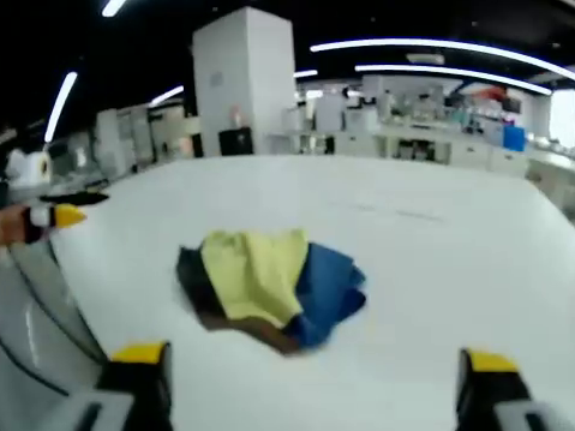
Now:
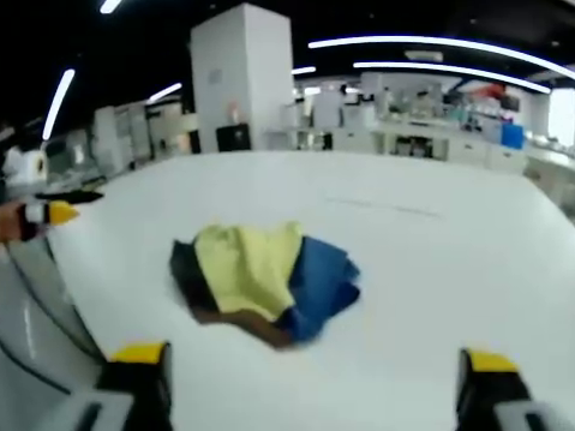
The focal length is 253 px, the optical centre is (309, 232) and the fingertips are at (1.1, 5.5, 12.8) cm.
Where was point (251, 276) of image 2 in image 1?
[258, 282]
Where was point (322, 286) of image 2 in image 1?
[329, 292]
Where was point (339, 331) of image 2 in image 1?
[345, 337]
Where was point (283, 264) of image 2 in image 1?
[290, 271]
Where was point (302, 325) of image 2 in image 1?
[310, 331]
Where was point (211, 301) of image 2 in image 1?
[219, 308]
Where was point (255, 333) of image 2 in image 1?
[263, 339]
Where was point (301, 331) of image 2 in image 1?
[309, 338]
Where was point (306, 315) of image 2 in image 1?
[314, 321]
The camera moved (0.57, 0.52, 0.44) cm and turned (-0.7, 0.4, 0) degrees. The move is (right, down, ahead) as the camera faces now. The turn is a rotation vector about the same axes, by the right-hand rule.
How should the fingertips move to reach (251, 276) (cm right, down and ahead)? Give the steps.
Same point in image 1: (258, 282)
Lens distortion: small
Without the rotation = (258, 282) rotated by (0.7, -0.4, 0) degrees = (256, 279)
Disparity in x = 256 - 251 = 5 px, too small to triangulate
Depth by eye ≈ 31.8 cm
Right of the camera ≈ -7.5 cm
Down from the camera ≈ 5.7 cm
Offset = (right, down, depth) - fingertips = (-7.5, 5.7, 31.8) - (1.1, 5.5, 12.8) = (-8.6, 0.2, 19.0) cm
Between the fingers? no
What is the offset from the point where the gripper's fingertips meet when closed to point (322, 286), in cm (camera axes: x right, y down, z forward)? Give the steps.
Same point in image 1: (329, 292)
Lens distortion: small
Without the rotation = (329, 292) rotated by (0.7, -0.4, 0) degrees = (327, 289)
Disparity in x = 327 - 322 = 5 px, too small to triangulate
Depth by eye ≈ 32.0 cm
Right of the camera = (x - centre x) · depth / focal length = (322 - 309) · 32.0 / 253 = 1.6 cm
Down from the camera = (y - centre y) · depth / focal length = (286 - 232) · 32.0 / 253 = 6.8 cm
Offset = (right, down, depth) - fingertips = (1.6, 6.8, 32.0) - (1.1, 5.5, 12.8) = (0.5, 1.3, 19.2) cm
Between the fingers? no
